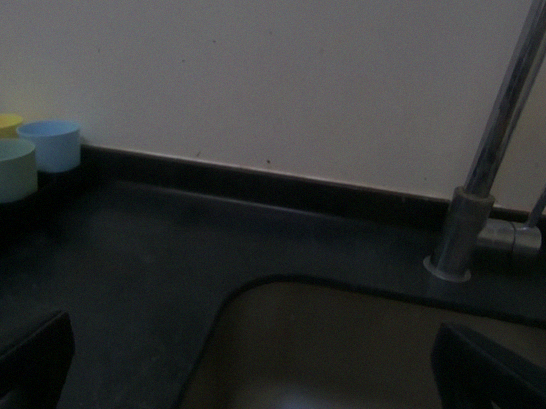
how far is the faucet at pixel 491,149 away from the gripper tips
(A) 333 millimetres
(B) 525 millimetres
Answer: A
